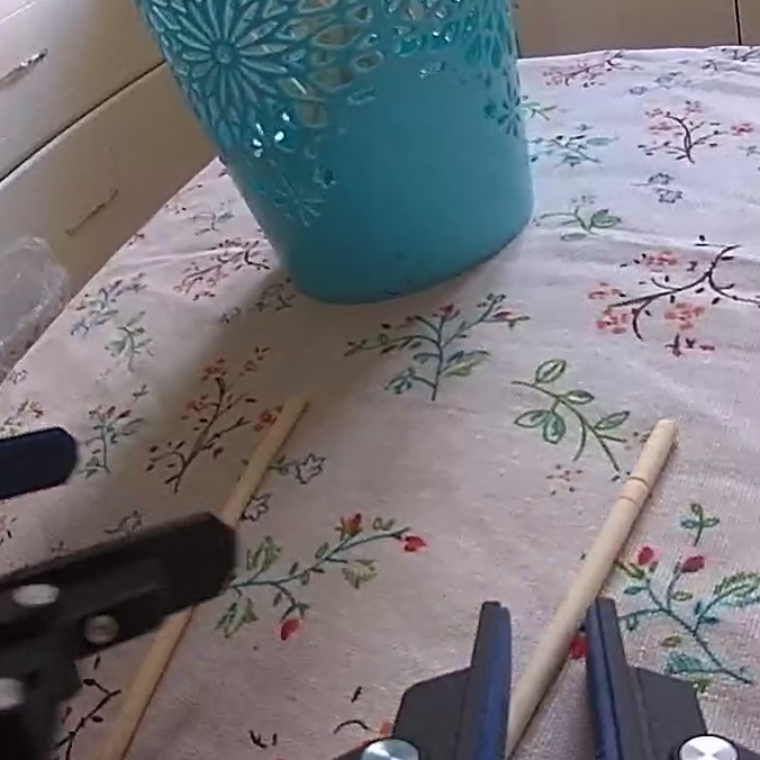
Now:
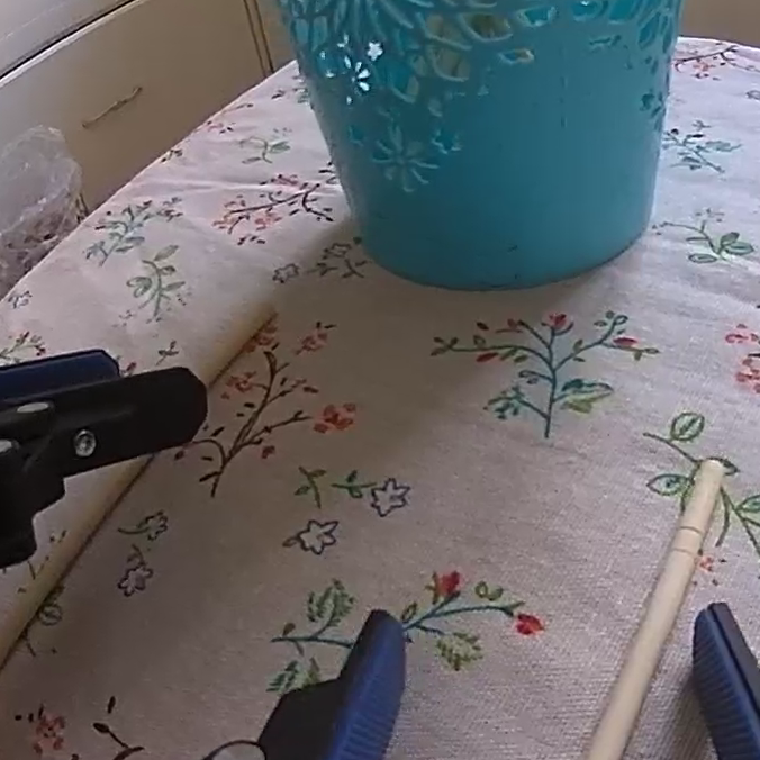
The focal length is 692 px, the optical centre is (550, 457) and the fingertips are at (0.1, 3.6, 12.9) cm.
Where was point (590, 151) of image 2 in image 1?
[447, 162]
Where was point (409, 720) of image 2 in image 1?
[319, 633]
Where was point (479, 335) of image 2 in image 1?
[383, 333]
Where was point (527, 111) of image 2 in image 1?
[383, 140]
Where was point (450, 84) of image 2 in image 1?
[316, 131]
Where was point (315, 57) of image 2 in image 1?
[216, 131]
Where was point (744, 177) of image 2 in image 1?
[619, 162]
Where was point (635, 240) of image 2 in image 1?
[517, 233]
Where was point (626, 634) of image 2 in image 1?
[493, 542]
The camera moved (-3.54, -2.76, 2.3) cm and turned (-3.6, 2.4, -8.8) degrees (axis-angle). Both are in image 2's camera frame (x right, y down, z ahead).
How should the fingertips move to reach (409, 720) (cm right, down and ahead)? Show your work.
Match in image 1: (319, 633)
Lens distortion: large, but it mostly cancels out here
With the camera's turn undone = (319, 633) rotated by (3.6, -2.4, 8.8) degrees = (268, 550)
Shift in y = 550 - 720 = -170 px
Pixels from centre = 550 - 457 = 93 px
Depth = (focal length * move down - pixels from centre * move ahead) / shift = (692 * (-2.76) - 93 * 2.3) / (-170) = (-1909.92 - 213.9) / (-170) = -2123.82 / (-170) = 12.5 cm
Right of the camera ≈ -2.7 cm
Down from the camera ≈ 5.1 cm
Offset = (right, down, depth) - fingertips = (-2.7, 5.1, 12.5) - (0.1, 3.6, 12.9) = (-2.8, 1.5, -0.4) cm
Is that point where the fingertips would close? maybe
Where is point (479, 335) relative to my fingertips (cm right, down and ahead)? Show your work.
Match in image 1: (383, 333)
Lens distortion: small
With the camera's turn undone = (383, 333) rotated by (3.6, -2.4, 8.8) degrees = (374, 259)
Shift in x = 374 - 479 = -105 px
Pixels from centre = 374 - 550 = -176 px
Depth = (focal length * move right - pixels from centre * move ahead) / shift = (692 * (-3.54) - (-176) * 2.3) / (-105) = (-2449.68 - (-404.8)) / (-105) = -2044.88 / (-105) = 19.5 cm
Right of the camera = (x - centre x) * depth / focal length = (479 - 550) * 19.5 / 692 = -2.0 cm
Down from the camera = (y - centre y) * depth / focal length = (335 - 457) * 19.5 / 692 = -3.4 cm
Offset = (right, down, depth) - fingertips = (-2.0, -3.4, 19.5) - (0.1, 3.6, 12.9) = (-2.1, -7.0, 6.6) cm
Is that point where the fingertips would close? no
